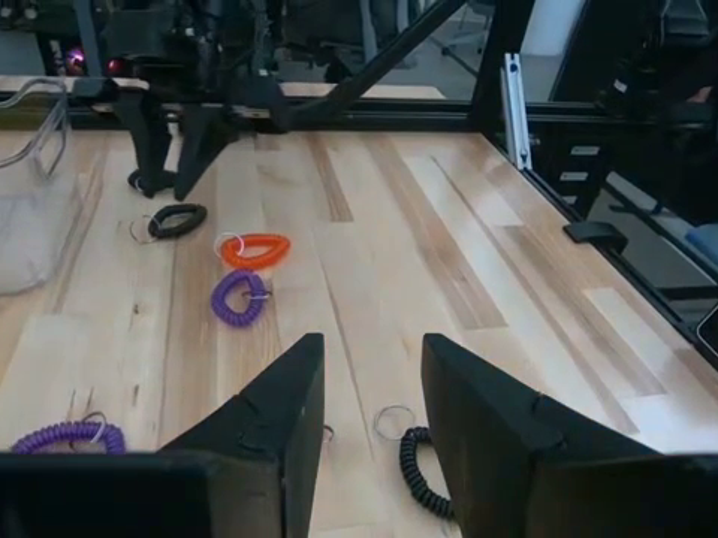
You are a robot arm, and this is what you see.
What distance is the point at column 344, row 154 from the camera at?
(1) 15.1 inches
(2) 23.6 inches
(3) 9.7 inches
(2)
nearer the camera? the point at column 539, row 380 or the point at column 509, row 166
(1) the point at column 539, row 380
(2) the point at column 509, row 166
(1)
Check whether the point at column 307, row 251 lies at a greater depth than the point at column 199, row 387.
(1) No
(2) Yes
(2)
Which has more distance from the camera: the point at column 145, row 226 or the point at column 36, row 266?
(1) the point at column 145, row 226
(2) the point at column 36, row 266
(1)
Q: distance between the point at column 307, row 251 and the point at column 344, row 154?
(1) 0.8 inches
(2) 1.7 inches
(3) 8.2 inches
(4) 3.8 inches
(3)
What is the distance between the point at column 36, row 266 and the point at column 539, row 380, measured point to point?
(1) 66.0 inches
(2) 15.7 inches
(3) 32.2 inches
(2)
